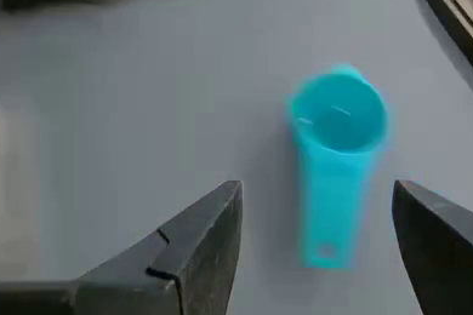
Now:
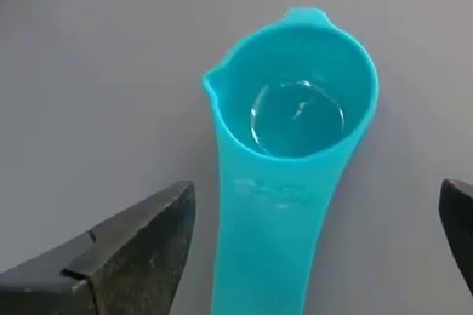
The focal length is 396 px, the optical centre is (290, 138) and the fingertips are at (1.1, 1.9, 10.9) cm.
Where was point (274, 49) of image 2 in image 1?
[328, 87]
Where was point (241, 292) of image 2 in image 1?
[324, 224]
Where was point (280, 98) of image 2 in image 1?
[327, 117]
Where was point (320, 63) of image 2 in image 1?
[352, 99]
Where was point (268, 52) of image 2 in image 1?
[325, 89]
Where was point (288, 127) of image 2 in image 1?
[333, 134]
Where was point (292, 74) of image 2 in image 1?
[335, 104]
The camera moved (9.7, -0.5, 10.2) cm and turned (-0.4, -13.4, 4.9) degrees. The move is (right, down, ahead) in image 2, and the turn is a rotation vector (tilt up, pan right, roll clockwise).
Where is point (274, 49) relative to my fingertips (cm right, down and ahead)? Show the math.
Same point in image 1: (328, 87)
Lens distortion: small
Without the rotation = (328, 87) rotated by (0.4, 13.4, -4.9) degrees = (420, 74)
Shift in x = 420 - 274 = 146 px
Pixels from centre = 420 - 290 = 130 px
Depth = (focal length × move right - pixels from centre × move ahead) / shift = (396 × 9.7 - 130 × 10.2) / 146 = (3841.2 - 1326) / 146 = 2515.2 / 146 = 17.2 cm
Right of the camera = (x - centre x) × depth / focal length = (274 - 290) × 17.2 / 396 = -0.7 cm
Down from the camera = (y - centre y) × depth / focal length = (49 - 138) × 17.2 / 396 = -3.9 cm
Offset = (right, down, depth) - fingertips = (-0.7, -3.9, 17.2) - (1.1, 1.9, 10.9) = (-1.8, -5.8, 6.3) cm
Would the fingertips close on that exact spot? no
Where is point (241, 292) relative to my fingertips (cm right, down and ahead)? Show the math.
Same point in image 1: (324, 224)
Lens distortion: small
Without the rotation = (324, 224) rotated by (0.4, 13.4, -4.9) degrees = (428, 218)
Shift in x = 428 - 241 = 187 px
Pixels from centre = 428 - 290 = 138 px
Depth = (focal length × move right - pixels from centre × move ahead) / shift = (396 × 9.7 - 138 × 10.2) / 187 = (3841.2 - 1407.6) / 187 = 2433.6 / 187 = 13.0 cm
Right of the camera = (x - centre x) × depth / focal length = (241 - 290) × 13.0 / 396 = -1.6 cm
Down from the camera = (y - centre y) × depth / focal length = (292 - 138) × 13.0 / 396 = 5.1 cm
Offset = (right, down, depth) - fingertips = (-1.6, 5.1, 13.0) - (1.1, 1.9, 10.9) = (-2.7, 3.2, 2.1) cm
Would the fingertips close on that exact spot? no
